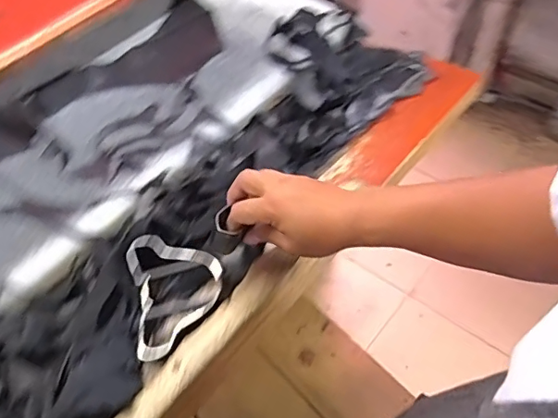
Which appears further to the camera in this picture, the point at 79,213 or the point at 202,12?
the point at 202,12

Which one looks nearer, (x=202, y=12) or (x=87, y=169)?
(x=87, y=169)

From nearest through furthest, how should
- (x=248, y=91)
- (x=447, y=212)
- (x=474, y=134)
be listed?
(x=447, y=212) → (x=248, y=91) → (x=474, y=134)

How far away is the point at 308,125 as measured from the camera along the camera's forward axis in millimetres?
733

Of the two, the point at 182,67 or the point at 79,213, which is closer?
the point at 79,213

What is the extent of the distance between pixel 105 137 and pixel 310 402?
0.98 metres

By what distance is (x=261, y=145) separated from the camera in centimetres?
66.9

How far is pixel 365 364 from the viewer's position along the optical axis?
1433 millimetres

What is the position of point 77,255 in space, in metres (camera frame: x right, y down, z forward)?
(-0.231, 0.054, 0.594)

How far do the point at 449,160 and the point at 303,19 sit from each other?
148.1 centimetres

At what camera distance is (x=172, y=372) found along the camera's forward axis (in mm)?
479

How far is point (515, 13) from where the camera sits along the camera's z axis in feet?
6.77

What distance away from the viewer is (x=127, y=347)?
512 mm

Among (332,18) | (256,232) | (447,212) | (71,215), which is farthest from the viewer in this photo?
(332,18)

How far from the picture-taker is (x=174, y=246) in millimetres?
580

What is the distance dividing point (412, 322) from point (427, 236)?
4.146 feet

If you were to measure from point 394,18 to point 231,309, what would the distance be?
6.679 ft

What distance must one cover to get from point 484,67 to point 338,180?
1916 millimetres

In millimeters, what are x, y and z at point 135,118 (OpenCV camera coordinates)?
(-198, -125, 718)

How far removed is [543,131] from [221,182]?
1930 millimetres

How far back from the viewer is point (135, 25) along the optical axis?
844 mm

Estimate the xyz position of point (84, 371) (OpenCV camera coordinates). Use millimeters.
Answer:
(-182, 152, 486)

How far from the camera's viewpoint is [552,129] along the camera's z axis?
2107 millimetres
